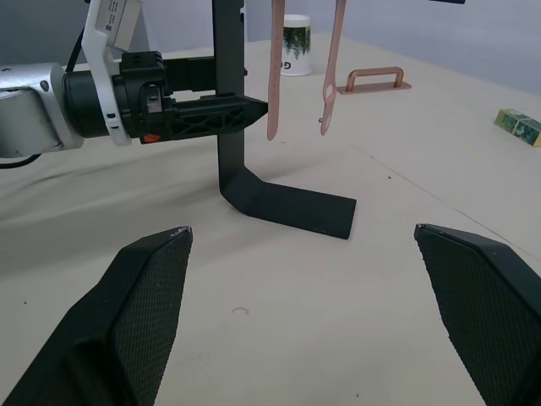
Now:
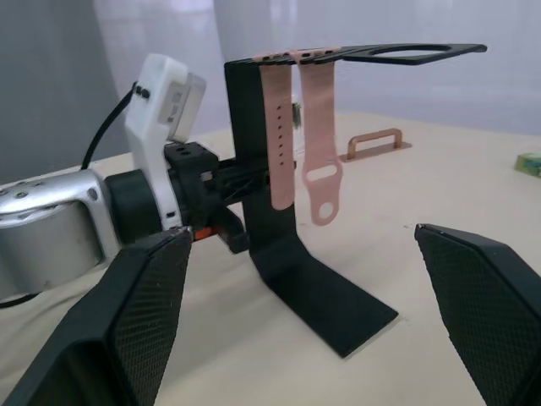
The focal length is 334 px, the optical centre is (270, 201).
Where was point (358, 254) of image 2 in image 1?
[324, 172]
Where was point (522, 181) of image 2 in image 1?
[495, 134]
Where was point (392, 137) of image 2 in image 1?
[394, 76]
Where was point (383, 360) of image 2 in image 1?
[314, 247]
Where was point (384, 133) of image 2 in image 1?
[386, 70]
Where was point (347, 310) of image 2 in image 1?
[298, 211]
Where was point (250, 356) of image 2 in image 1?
[216, 231]
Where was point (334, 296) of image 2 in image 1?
[292, 200]
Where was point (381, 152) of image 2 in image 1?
[379, 90]
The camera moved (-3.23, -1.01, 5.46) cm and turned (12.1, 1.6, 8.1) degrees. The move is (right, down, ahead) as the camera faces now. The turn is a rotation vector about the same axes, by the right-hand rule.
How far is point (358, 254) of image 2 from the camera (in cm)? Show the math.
Match in image 1: (324, 172)
Lens distortion: small
With the camera's turn undone = (324, 172) rotated by (-12.1, -1.6, -8.1) degrees = (315, 236)
Disparity in x = 315 - 358 = -43 px
Pixels from centre = 315 - 270 = 45 px
Depth = (focal length × move right - pixels from centre × move ahead) / disparity = (334 × (-3.23) - 45 × 5.46) / (-43) = (-1078.82 - 245.7) / (-43) = -1324.52 / (-43) = 30.8 cm
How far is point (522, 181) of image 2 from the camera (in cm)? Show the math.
Match in image 1: (495, 134)
Lens distortion: too large to triangulate
Depth by eye ≈ 40.7 cm
